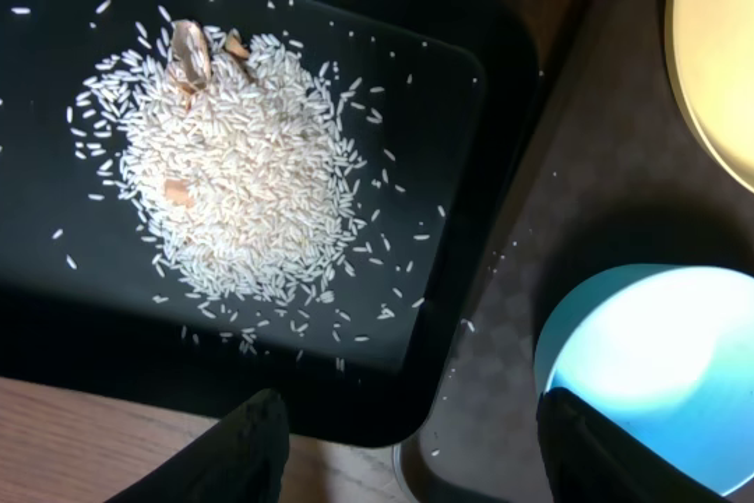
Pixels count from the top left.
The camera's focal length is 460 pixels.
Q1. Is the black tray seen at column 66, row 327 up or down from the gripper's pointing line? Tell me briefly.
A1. Move down.

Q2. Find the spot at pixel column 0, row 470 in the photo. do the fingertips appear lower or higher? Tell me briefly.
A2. In the photo, the fingertips appear higher than the spot at pixel column 0, row 470.

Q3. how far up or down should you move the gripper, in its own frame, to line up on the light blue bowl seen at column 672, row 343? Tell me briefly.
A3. It's 76 mm down in the gripper's frame.

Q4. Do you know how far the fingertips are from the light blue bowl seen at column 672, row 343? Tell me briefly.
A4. The gap is 201 mm.

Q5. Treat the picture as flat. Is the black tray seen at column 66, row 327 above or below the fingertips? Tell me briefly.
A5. In the picture, the black tray seen at column 66, row 327 is above the fingertips.

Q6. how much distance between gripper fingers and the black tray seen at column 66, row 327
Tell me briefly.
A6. The gap is 199 mm.

